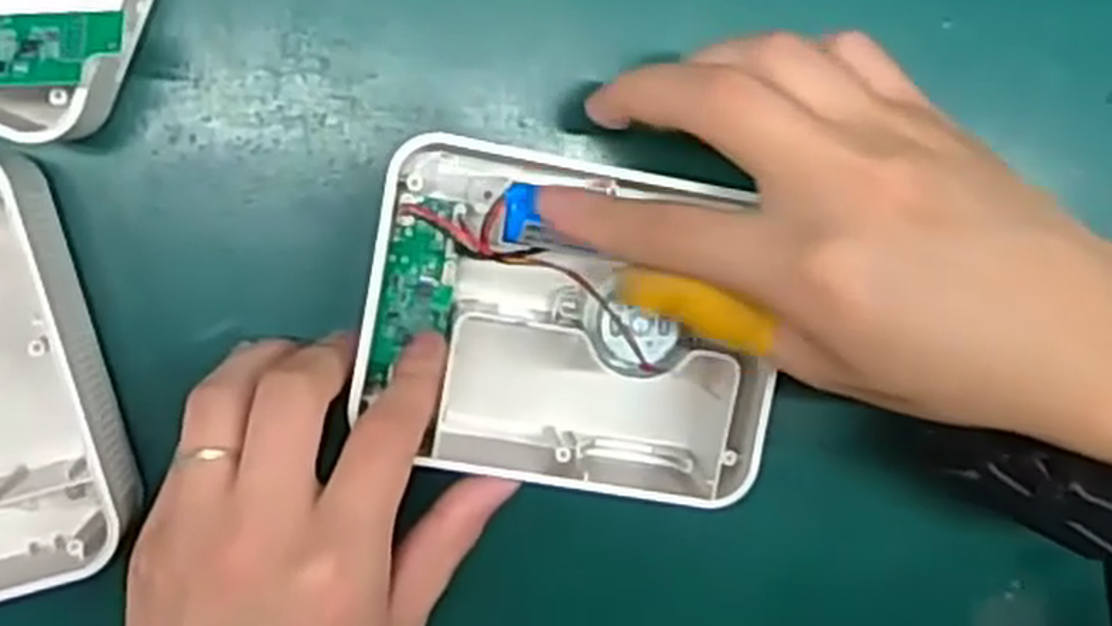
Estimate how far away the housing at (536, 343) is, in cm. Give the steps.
Edge pixels: (363, 308), (776, 378)
Real span: about 13.3 cm
Span in the image = sqrt((776 - 363)^2 + (378 - 308)^2) = 419 px
Focal length: about 1120 px
Distance from the camera = focal length * real span / span in the image = 1120 * 13.3 / 419 = 35.6 cm
